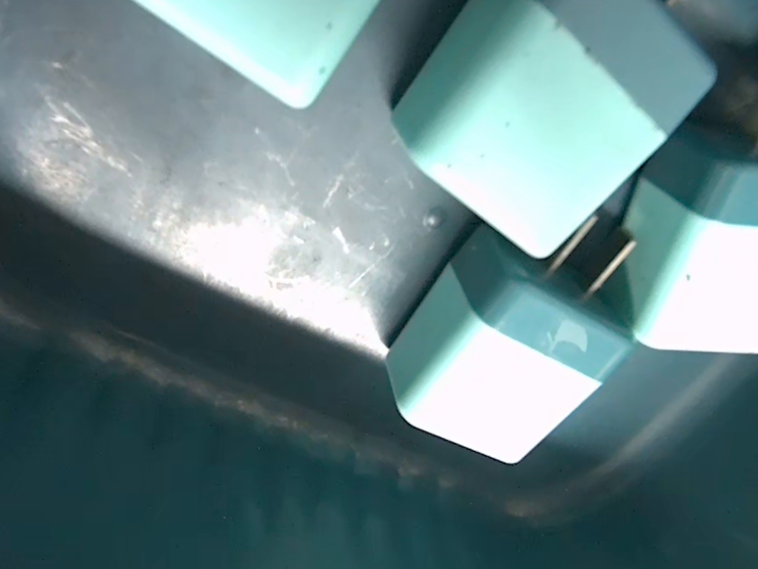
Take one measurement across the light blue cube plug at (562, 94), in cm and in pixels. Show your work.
Actual span ≈ 4.4 cm
Opposite edges: (463, 8), (642, 163)
Span in the image = √((642 - 463)² + (163 - 8)²) = 237 px
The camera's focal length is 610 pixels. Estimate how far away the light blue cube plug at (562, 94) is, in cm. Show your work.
Distance = focal length × actual span / span in the image = 610 × 4.4 / 237 = 11.3 cm
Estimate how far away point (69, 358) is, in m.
0.144
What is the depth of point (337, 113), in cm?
13.0
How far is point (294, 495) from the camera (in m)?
0.158
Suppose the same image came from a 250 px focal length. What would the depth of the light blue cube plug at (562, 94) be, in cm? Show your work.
Distance = focal length × actual span / span in the image = 250 × 4.4 / 237 = 4.6 cm
